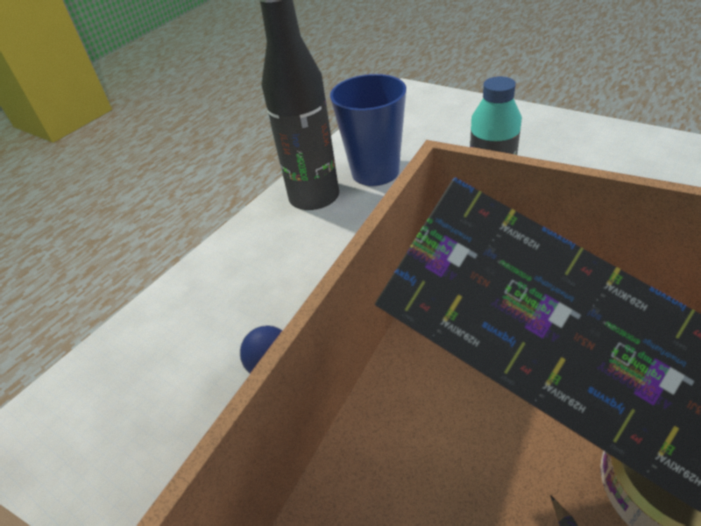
Input: Please estimate how far the spot at column 501, row 351 lies from the cup seen at column 371, row 126. No need to be exact.
Output: ~35 centimetres
Input: Find the distance between the cup seen at column 371, row 126 and the camera. No need to be exact.
Output: About 54 centimetres from the camera.
Input: The spot at column 271, row 250 and the spot at column 537, row 201: which is further from the camera?
Output: The farther one is the spot at column 271, row 250.
Input: What depth would a depth sensor at the camera report for the spot at column 374, row 286? No need to be exact.
Output: The camera is 39 centimetres from the spot at column 374, row 286.
Input: Compute the depth of the spot at column 337, row 388 in camera coordinates. No need to be exact.
Output: About 38 centimetres from the camera.
Input: Tell me how far it is between the spot at column 374, row 286 and the spot at column 0, row 212. No need to be exact.
Output: That's roughly 198 centimetres.
